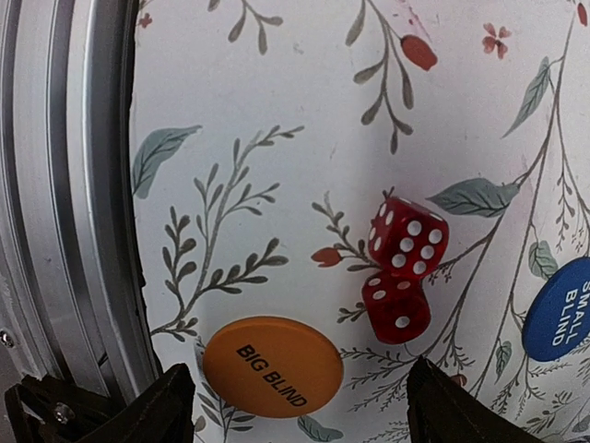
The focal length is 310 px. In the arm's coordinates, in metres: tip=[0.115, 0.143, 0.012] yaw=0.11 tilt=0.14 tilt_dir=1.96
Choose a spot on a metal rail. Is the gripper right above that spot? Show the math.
Metal rail: at (55, 185)
Spot straight below the gripper: (301, 370)
Offset right in the picture ≈ -0.080 m
Offset up in the picture ≈ 0.066 m
Picture right, in the arm's axes = (cos(yaw), sin(yaw)) = (cos(0.11), sin(0.11)) = (0.994, 0.110)
Picture up, in the arm's axes = (-sin(yaw), cos(yaw)) = (-0.110, 0.994)
Move = offset right × picture right + offset up × picture up = -0.080 × (0.994, 0.110) + 0.066 × (-0.110, 0.994) = (-0.087, 0.057) m
Goal = tip + move = (0.115, 0.143) + (-0.087, 0.057) = (0.028, 0.200) m
Length of the move = √((-0.087)² + 0.057²) = 0.104 m
Lined up (within 0.02 m)? 0.104 ≥ 0.02, so no
